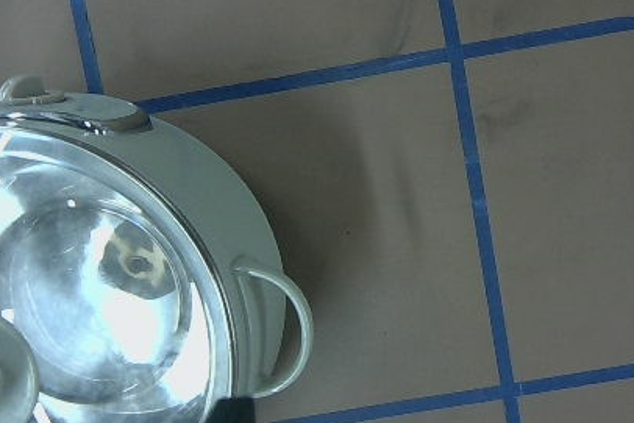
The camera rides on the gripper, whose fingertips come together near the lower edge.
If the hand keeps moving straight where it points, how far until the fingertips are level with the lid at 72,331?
24.5 cm
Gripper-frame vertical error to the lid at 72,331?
Down: 7.3 cm
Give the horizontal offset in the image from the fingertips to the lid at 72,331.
Left: 20.9 cm
